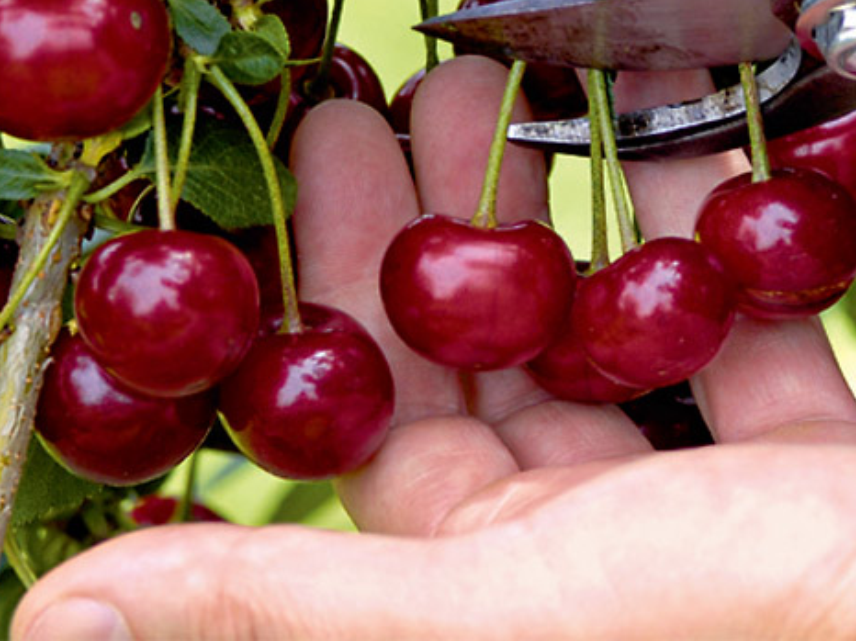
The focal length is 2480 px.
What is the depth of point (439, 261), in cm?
31.2
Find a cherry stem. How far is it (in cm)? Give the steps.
Location: (270, 197)
Endpoints: (219, 68), (300, 329)
Size in the image = √((300 − 219)² + (329 − 68)²) = 273 px
Real size ≈ 3.4 cm
Depth = focal length × real size / size in the image = 2480 × 3.4 / 273 = 30.9 cm
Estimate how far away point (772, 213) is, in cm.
32.0
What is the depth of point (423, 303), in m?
0.312
